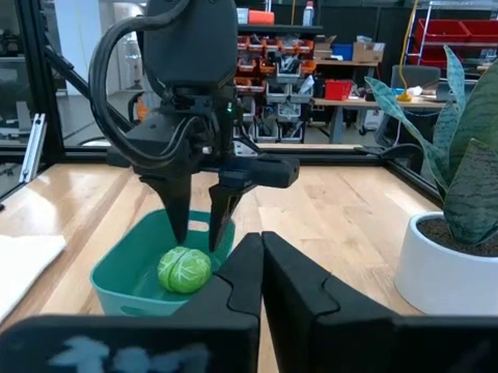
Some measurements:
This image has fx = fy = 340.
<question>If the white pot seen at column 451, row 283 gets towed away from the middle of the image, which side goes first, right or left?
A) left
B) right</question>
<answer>B) right</answer>
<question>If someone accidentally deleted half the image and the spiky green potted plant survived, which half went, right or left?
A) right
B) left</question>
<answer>B) left</answer>
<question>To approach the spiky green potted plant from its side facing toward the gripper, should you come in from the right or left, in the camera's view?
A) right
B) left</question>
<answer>B) left</answer>
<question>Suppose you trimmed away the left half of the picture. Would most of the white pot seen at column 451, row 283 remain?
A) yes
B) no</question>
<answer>A) yes</answer>
